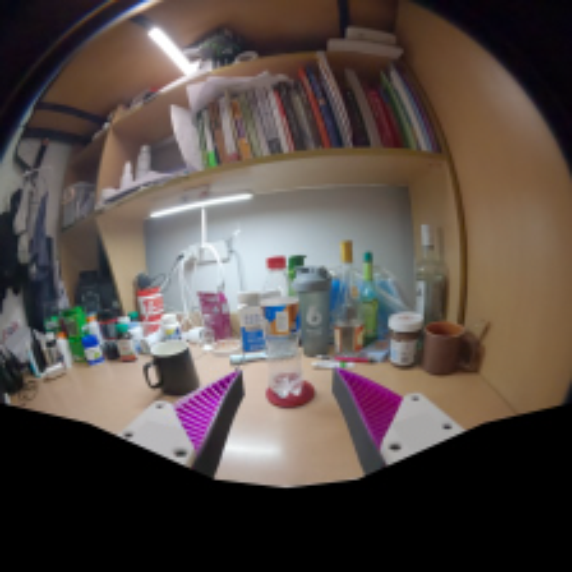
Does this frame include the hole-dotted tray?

Nope

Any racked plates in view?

Nope

From the camera, how far is the small jar in m? Don't guess: give "NOT_FOUND" if it isn't shown.

0.414

